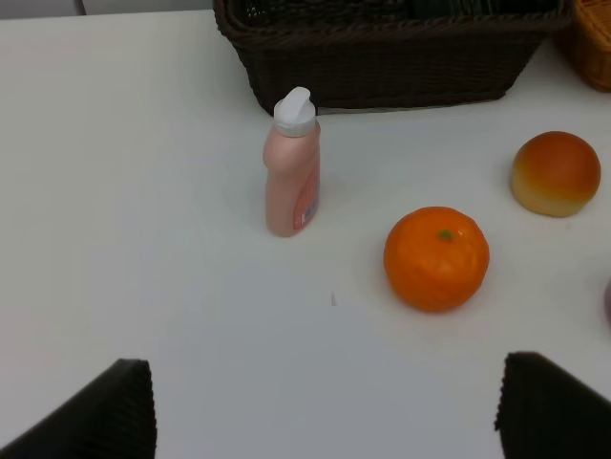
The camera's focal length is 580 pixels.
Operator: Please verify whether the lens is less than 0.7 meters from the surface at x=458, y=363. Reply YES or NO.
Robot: YES.
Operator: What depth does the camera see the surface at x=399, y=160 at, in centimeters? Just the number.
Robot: 50.4
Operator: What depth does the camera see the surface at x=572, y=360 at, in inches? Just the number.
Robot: 15.6
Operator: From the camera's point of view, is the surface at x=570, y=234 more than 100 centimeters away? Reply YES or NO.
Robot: NO.
